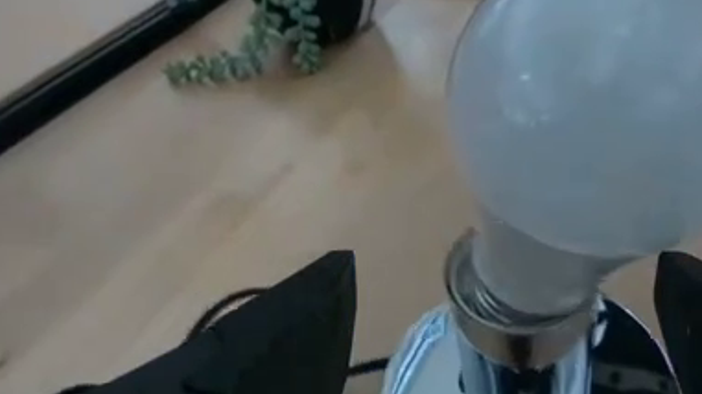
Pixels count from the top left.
Is the point at (242, 266) or is the point at (443, 299) the farther one from the camera? Answer in a sentence. Answer: Of the point at (242, 266) and the point at (443, 299), the one sitting further away is the point at (242, 266).
What distance is the point at (271, 365) from the camera at? Answer in a sentence. Answer: The point at (271, 365) appears at a camera distance of 7.3 centimeters.
Distance of the point at (242, 266) relative to the point at (347, 330)? Answer in a sentence. Answer: The estimated distance from the point at (242, 266) to the point at (347, 330) is 19.4 centimeters.
The point at (496, 115) is less than 20 centimeters from camera, true? Answer: Yep
As seen in the photo, which lies farther from the camera: the point at (34, 115) or the point at (347, 330)? Answer in a sentence. Answer: Given the point at (34, 115) and the point at (347, 330), the farther one from the lens is the point at (34, 115).
Can you tell how far the point at (19, 70) is from the camera? Answer in a sentence. Answer: The distance between the lens and the point at (19, 70) is 51.6 centimeters.
